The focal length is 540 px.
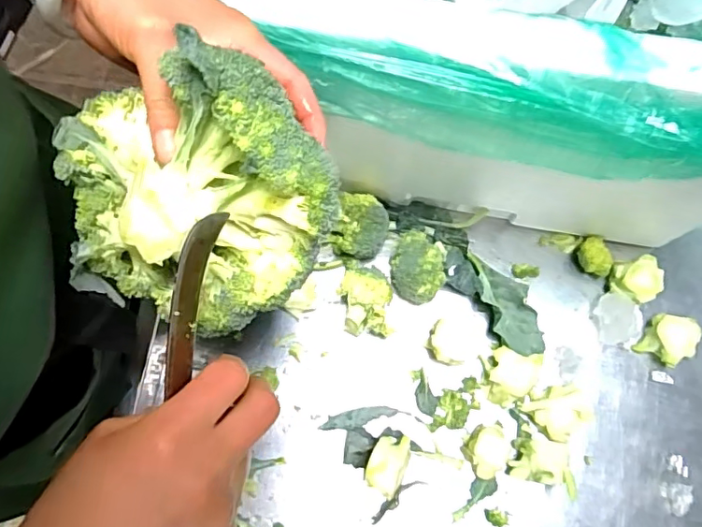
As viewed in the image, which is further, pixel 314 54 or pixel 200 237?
pixel 314 54

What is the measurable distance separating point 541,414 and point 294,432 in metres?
0.221

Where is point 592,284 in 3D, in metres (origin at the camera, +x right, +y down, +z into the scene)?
(0.238, 0.020, 0.534)

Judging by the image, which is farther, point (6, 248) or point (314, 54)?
point (314, 54)

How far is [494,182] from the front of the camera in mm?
488

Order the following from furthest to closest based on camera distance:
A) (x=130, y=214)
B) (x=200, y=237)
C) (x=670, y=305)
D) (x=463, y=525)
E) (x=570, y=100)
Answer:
(x=670, y=305) → (x=463, y=525) → (x=570, y=100) → (x=130, y=214) → (x=200, y=237)

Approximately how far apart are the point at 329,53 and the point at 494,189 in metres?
0.231

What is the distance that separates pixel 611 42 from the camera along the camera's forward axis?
0.301 m

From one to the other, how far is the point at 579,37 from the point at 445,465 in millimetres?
360

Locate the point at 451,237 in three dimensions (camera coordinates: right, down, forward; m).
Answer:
(0.100, -0.026, 0.534)

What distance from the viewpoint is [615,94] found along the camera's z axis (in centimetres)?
31.0

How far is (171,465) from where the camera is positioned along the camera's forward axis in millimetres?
222

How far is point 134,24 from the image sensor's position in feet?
0.875

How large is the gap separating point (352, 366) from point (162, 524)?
0.305m

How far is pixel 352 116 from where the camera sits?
0.367m

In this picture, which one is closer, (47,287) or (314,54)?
(47,287)

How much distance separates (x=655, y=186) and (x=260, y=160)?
347 millimetres

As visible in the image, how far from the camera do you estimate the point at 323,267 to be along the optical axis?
53.3 cm

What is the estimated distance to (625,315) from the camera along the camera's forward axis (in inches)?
19.79

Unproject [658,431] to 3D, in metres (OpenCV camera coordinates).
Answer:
(0.280, 0.152, 0.493)

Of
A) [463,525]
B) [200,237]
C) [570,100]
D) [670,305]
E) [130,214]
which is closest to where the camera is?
[200,237]

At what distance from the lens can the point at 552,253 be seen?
0.544 metres

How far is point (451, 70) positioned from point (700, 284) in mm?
381
